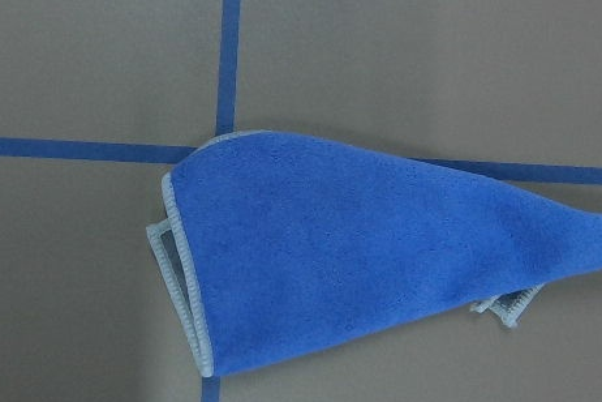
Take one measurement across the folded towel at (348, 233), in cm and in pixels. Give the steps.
Actual size ~ 21.5 cm
Edge pixels: (161, 267), (547, 198)
Size in the image = sqrt((547 - 161)**2 + (267 - 198)**2) = 392 px
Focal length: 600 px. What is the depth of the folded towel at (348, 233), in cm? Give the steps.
Depth = focal length * actual size / size in the image = 600 * 21.5 / 392 = 32.9 cm
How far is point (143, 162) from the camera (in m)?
0.338
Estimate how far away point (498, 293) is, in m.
0.330
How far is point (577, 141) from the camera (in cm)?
35.2
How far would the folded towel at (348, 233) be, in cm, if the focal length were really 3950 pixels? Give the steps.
Depth = focal length * actual size / size in the image = 3950 * 21.5 / 392 = 216.6 cm
